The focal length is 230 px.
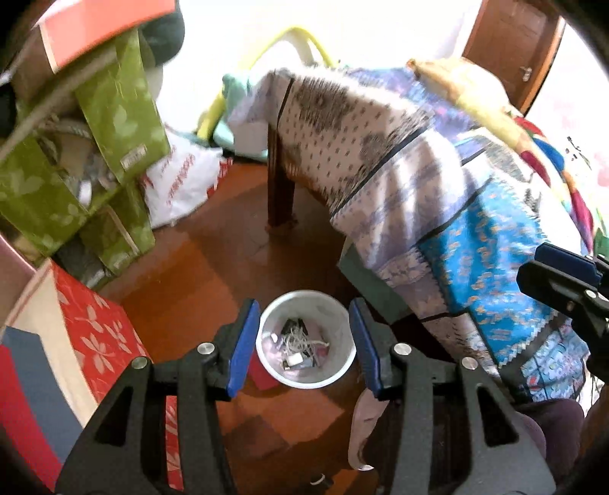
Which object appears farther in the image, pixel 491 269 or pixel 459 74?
pixel 459 74

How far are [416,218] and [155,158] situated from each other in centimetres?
48.2

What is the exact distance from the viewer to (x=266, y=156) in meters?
0.84

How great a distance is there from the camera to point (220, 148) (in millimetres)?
781

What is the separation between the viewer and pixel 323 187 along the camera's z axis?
14.10 inches

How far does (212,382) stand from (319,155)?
1.129ft

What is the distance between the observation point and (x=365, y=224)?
0.31 meters

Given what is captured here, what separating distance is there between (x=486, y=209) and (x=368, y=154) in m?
0.18

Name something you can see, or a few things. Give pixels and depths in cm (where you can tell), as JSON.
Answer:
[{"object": "white plastic bag", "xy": [183, 182], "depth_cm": 64.2}, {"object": "white round bin", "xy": [303, 348], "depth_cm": 53.5}, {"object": "red floral box", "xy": [91, 335]}, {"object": "dark wooden leg", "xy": [280, 197], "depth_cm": 61.7}]

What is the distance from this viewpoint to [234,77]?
2.088 ft

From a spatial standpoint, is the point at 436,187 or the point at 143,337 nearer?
the point at 436,187

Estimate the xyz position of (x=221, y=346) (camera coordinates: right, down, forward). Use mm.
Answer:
(-32, 38, 79)

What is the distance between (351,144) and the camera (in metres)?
0.30

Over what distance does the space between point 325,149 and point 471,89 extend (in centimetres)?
58.6

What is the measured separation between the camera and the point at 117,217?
0.48m

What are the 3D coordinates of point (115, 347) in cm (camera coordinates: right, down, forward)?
(-39.2, 20.9, 33.0)

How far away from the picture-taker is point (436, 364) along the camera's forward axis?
67 mm

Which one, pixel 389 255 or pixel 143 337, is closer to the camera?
pixel 389 255
